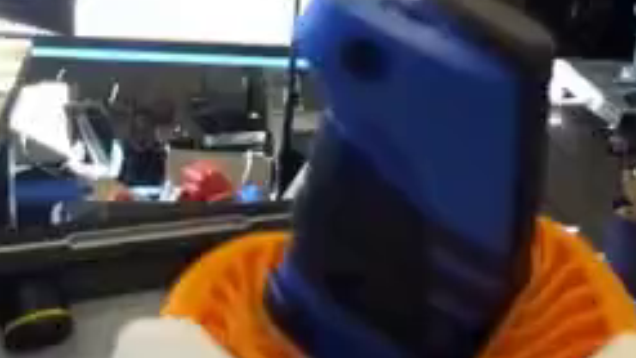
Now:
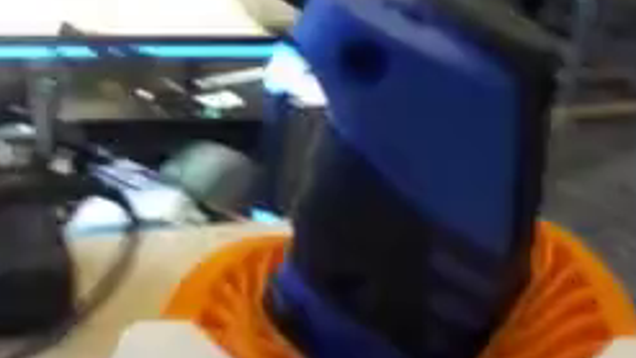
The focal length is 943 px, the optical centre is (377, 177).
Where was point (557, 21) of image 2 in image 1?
out of view
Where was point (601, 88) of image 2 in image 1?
out of view
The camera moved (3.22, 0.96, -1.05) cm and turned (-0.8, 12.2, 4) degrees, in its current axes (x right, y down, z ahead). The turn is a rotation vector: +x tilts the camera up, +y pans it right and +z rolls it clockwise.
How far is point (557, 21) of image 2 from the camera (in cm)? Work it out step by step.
Same point in image 1: out of view, so can't triangulate
Depth by eye ≈ 474.1 cm
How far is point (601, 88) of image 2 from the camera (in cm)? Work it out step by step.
Same point in image 1: out of view, so can't triangulate
Depth by eye ≈ 484.4 cm
